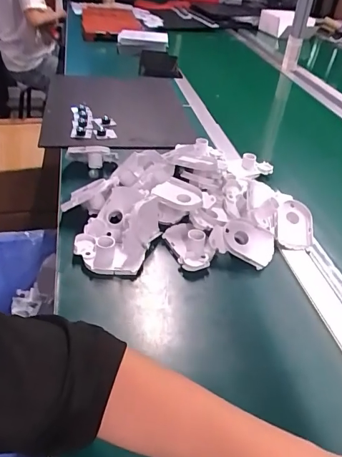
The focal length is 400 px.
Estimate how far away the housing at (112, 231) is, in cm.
62.4
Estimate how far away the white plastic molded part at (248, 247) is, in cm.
63.2
